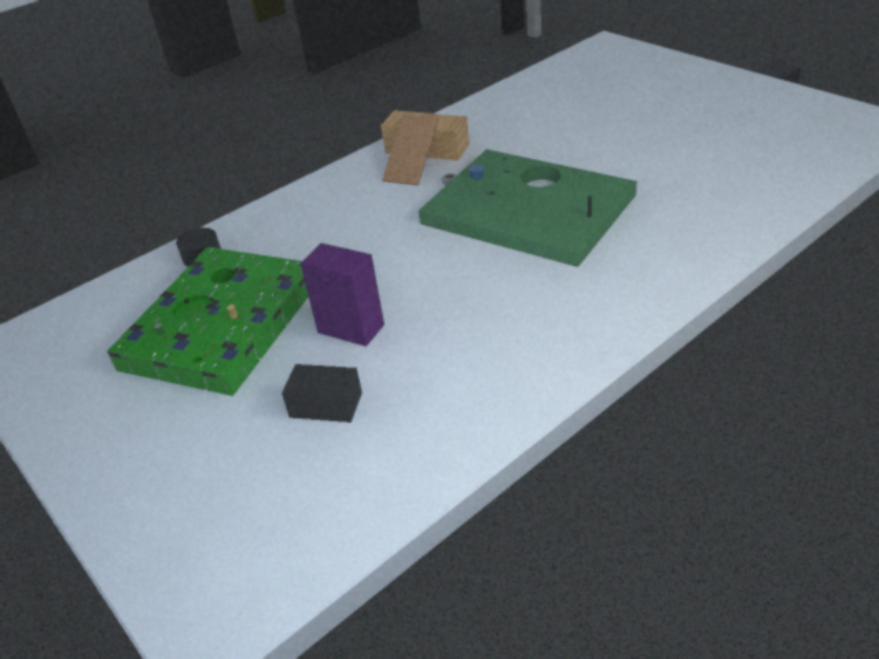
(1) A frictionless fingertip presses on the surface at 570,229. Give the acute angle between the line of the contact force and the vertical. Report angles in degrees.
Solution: 0°
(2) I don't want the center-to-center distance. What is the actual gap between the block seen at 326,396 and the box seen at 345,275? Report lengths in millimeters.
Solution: 57 millimetres
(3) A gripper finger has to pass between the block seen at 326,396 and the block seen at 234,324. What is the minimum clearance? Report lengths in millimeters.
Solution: 56 millimetres
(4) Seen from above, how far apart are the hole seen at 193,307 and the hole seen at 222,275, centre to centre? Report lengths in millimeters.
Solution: 52 millimetres
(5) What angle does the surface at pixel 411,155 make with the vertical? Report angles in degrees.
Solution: 60°
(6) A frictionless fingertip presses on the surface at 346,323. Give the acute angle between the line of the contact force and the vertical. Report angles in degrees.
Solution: 90°
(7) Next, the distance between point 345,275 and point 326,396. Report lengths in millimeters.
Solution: 107 millimetres
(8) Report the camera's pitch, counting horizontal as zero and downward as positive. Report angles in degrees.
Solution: 40°
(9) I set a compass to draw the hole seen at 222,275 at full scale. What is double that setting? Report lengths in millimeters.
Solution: 25 millimetres
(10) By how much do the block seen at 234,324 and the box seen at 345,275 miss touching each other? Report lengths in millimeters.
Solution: 35 millimetres
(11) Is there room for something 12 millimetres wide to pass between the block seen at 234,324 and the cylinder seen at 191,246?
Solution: No
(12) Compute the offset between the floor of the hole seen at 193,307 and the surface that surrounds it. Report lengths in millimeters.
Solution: 5 millimetres
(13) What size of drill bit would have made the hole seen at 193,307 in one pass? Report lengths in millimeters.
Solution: 39 millimetres
